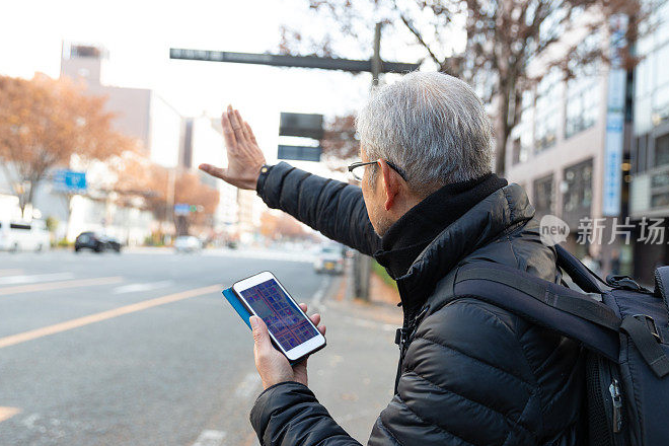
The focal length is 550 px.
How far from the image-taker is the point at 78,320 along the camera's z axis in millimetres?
8752

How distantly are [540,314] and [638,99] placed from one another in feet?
67.5

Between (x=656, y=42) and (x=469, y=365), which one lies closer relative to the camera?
(x=469, y=365)

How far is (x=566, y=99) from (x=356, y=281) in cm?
1389

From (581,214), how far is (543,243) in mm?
22755

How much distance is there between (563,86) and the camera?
74.5 feet

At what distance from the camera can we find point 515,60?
980cm

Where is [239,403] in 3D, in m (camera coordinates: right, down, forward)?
(-0.85, 1.63, 5.00)

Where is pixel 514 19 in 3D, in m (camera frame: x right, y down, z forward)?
(3.21, -3.63, 9.75)

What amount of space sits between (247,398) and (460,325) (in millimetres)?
4478

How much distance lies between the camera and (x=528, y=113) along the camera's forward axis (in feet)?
78.7

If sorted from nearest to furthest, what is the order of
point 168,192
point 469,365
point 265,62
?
1. point 469,365
2. point 265,62
3. point 168,192

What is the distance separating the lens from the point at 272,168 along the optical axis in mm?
2349

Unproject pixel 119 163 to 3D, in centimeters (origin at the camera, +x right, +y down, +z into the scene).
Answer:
(-1873, -515, 4899)

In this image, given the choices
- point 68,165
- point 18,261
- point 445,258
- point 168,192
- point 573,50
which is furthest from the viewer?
point 168,192

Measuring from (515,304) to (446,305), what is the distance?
14 cm

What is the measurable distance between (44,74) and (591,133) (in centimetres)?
3093

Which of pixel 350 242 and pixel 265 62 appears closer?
pixel 350 242

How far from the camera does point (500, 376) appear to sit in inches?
39.9

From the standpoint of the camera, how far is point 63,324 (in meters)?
8.27

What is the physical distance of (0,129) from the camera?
32380mm

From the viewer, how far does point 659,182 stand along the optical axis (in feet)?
53.9

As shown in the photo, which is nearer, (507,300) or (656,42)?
(507,300)
